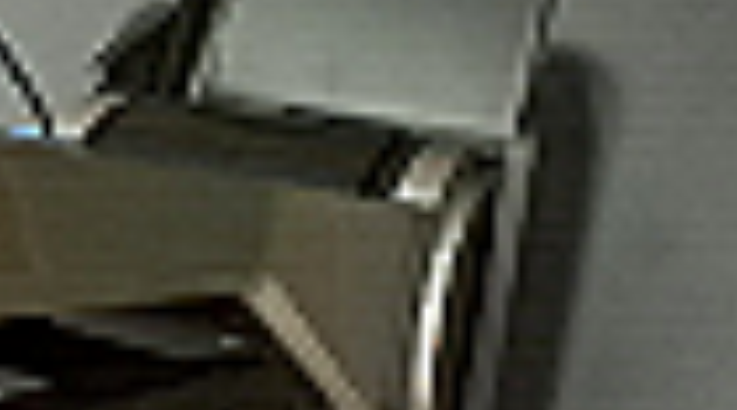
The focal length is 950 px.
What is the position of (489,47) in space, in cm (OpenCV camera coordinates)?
(5.8, -7.6, 44.8)

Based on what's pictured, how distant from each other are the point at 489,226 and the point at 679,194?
0.290ft

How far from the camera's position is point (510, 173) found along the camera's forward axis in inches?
14.23

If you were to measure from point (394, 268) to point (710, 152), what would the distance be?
6.06 inches

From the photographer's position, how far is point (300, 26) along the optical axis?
0.491 meters

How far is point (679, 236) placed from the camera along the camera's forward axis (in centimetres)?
38.5

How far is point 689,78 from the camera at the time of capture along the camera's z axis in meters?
0.391

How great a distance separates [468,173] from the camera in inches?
13.66

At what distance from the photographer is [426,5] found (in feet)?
1.533

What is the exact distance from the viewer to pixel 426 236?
0.332 metres

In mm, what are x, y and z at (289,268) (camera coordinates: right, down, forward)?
(-22, 17, 272)

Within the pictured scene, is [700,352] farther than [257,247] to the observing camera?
Yes

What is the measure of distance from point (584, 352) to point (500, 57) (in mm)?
144

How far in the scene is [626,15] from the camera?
15.82 inches

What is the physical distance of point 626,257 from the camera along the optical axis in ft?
1.277

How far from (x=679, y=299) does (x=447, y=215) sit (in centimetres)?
11.2

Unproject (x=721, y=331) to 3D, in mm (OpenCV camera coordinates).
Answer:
(140, 50, 378)

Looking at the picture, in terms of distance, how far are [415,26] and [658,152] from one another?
14.0 centimetres

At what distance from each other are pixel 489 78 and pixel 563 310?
0.386 feet
